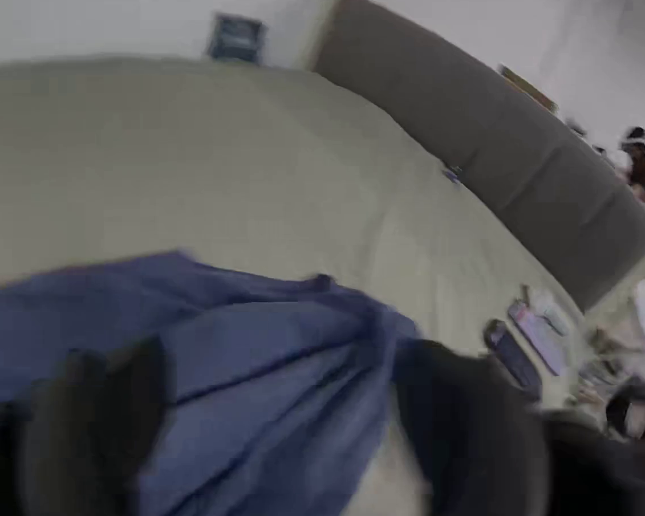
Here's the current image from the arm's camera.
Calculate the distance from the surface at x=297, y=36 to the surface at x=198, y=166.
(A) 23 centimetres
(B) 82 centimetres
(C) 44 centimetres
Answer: B
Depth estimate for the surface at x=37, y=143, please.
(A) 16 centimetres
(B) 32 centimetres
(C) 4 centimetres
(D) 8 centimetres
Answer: B
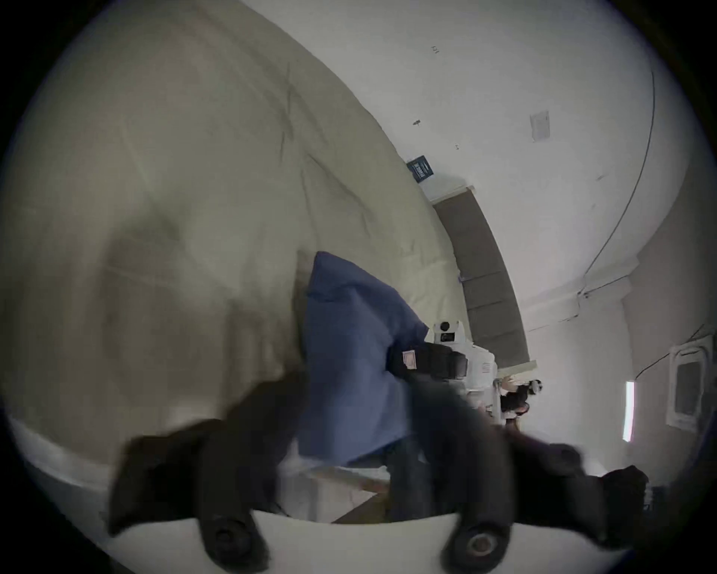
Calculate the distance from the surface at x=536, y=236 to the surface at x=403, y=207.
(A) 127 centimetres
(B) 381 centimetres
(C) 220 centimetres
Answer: C
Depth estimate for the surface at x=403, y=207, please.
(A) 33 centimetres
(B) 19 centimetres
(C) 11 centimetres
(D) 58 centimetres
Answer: D
